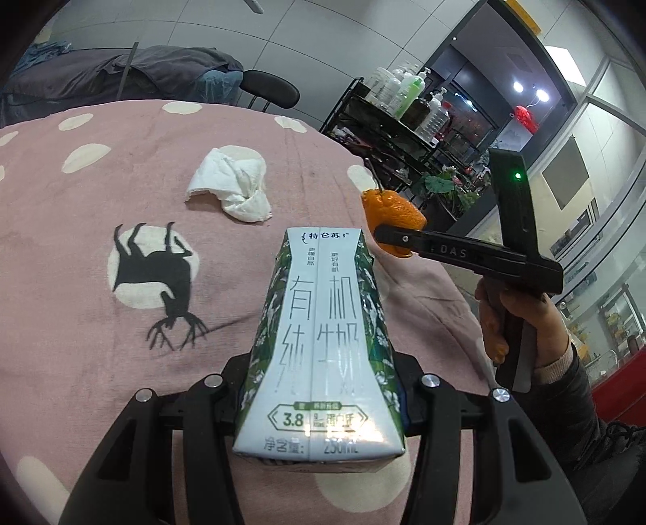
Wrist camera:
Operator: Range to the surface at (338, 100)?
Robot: Around 103.3 cm.
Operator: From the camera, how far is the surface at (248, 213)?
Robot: Around 21.8 cm.
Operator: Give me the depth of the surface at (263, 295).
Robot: Around 16.9 cm.
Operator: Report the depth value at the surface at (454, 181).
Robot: Around 211.9 cm.
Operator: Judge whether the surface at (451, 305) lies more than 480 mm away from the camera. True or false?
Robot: False.
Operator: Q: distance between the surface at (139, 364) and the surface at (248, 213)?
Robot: Around 16.0 cm.
